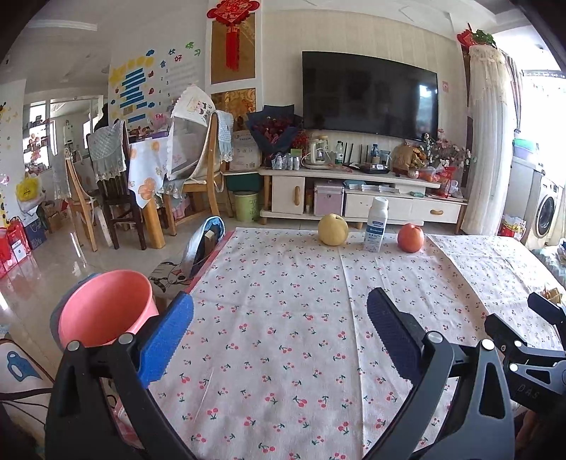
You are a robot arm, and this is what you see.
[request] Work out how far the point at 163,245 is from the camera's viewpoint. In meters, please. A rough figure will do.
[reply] 1.45 m
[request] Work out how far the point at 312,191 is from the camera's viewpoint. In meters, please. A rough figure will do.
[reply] 1.60 m
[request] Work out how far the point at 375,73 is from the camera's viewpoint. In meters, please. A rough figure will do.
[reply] 1.30 m
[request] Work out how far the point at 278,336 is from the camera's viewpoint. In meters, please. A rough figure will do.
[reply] 0.31 m
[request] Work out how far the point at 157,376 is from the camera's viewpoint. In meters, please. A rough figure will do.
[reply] 0.06 m
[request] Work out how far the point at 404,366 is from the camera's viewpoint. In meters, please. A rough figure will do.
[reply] 0.06 m
